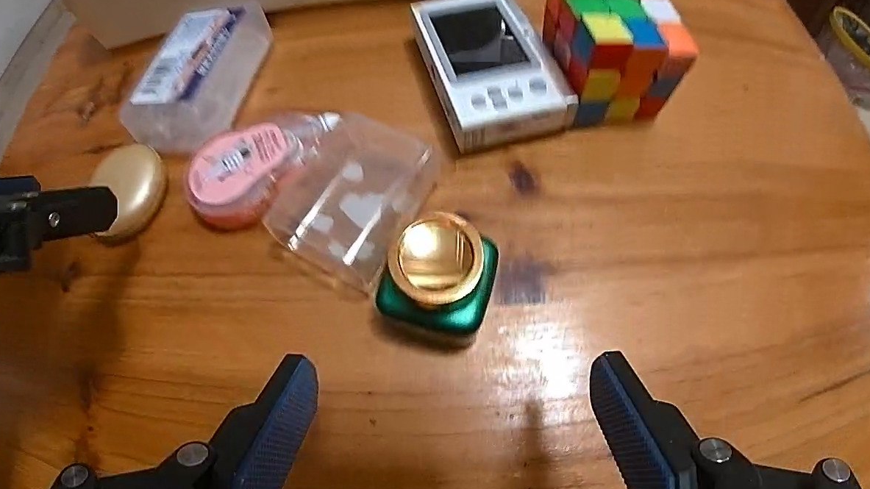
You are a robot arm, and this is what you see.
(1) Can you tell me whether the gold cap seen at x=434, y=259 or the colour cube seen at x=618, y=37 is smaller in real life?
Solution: gold cap
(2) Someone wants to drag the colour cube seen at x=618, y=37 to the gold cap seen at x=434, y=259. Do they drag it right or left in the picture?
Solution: left
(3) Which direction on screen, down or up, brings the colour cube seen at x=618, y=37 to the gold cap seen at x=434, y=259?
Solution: down
